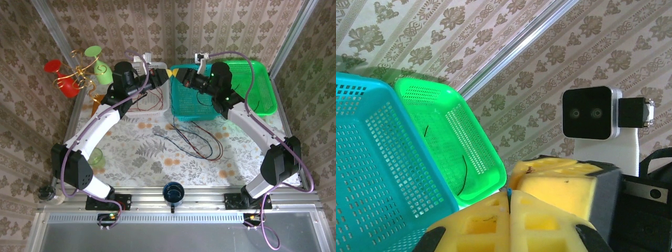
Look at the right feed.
<question>What's the spatial distance between the green basket located at (x=486, y=159) and pixel (x=416, y=24)? Roughly is fine. Spell it out.</question>
<answer>seventeen inches</answer>
<question>Estimate depth: the green basket located at (x=486, y=159). Roughly is fine. Spell it out.</question>
<answer>twenty-seven inches</answer>
<question>What is the distance between pixel (x=573, y=90) and pixel (x=493, y=101), measured point to point? Roughly is fine. Spell it out.</question>
<answer>twenty-six inches</answer>
<question>Can you tell if pixel (x=416, y=24) is closer to the camera than pixel (x=636, y=142)?</question>
<answer>no</answer>
<question>Estimate the distance that separates pixel (x=396, y=87) and pixel (x=406, y=27). Roughly is fine. Spell it out.</question>
<answer>five inches</answer>
<question>Which one's further back, pixel (x=586, y=18) or pixel (x=493, y=101)?</question>
<answer>pixel (x=493, y=101)</answer>
<question>Depth reading at pixel (x=396, y=87)? Roughly is fine. Spell it out.</question>
<answer>twenty inches</answer>
<question>Distance of pixel (x=636, y=142) relative to pixel (x=586, y=18)? Roughly is fine. Spell it out.</question>
<answer>twenty-five inches</answer>
